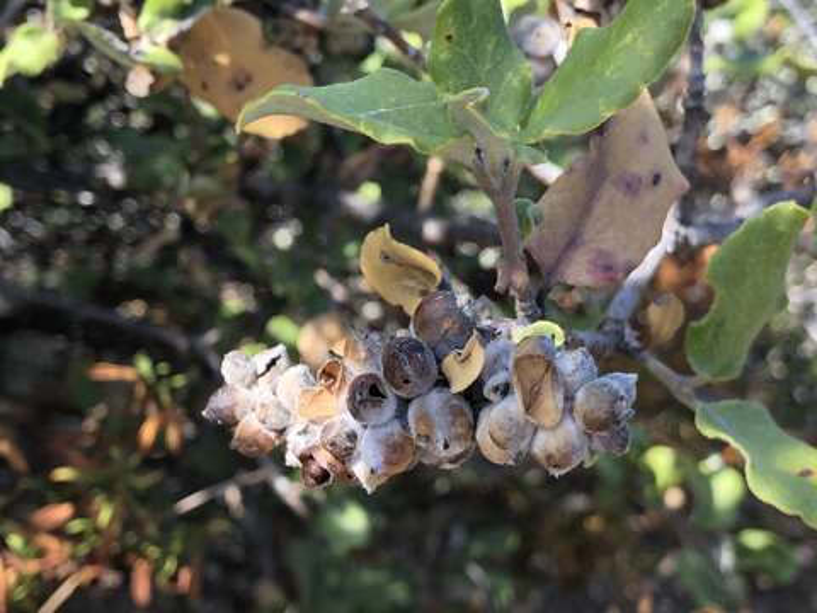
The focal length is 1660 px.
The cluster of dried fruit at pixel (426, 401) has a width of 2.0 centimeters.
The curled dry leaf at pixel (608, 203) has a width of 1.5 centimeters.
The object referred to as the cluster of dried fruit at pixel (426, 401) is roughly 5.1 centimeters long.
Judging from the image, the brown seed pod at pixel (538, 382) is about 1.0 centimeters long.
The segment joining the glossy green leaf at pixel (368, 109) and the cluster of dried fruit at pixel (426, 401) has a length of 3.5 centimeters.
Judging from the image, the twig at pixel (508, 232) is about 2.3 centimeters long.
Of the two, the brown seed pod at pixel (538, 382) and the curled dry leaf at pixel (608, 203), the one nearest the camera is the brown seed pod.
